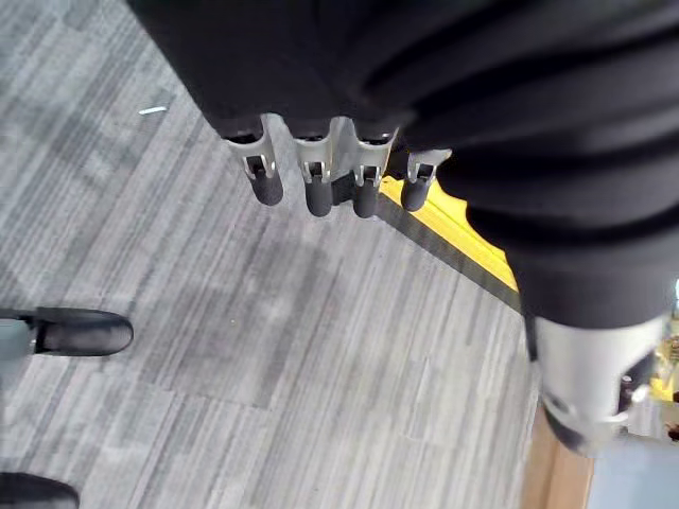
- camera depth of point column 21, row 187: 48.6 cm.
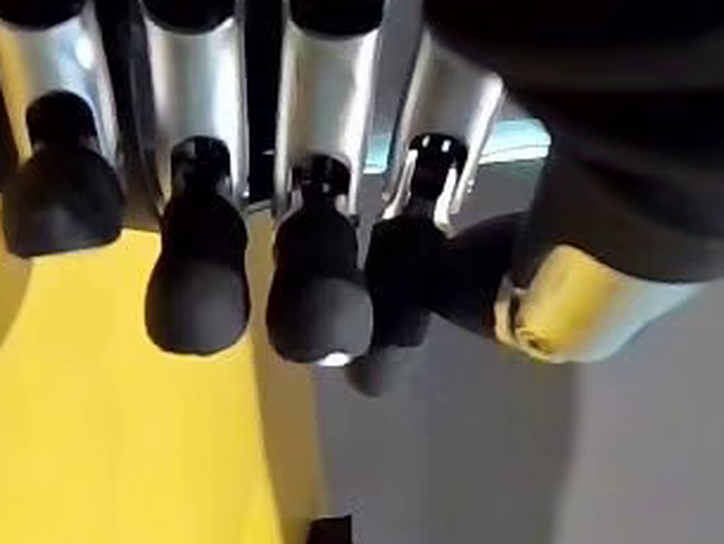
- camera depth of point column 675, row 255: 8.2 cm.
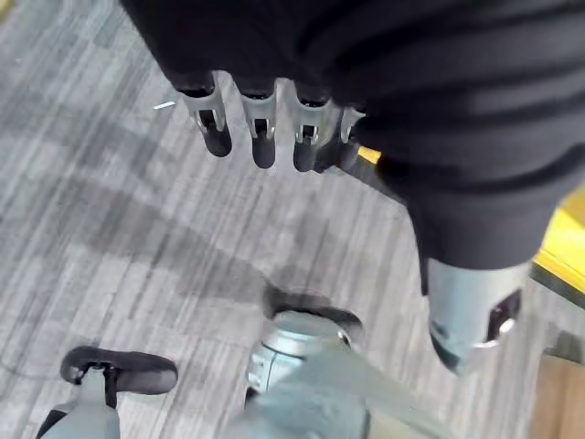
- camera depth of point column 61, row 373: 54.5 cm.
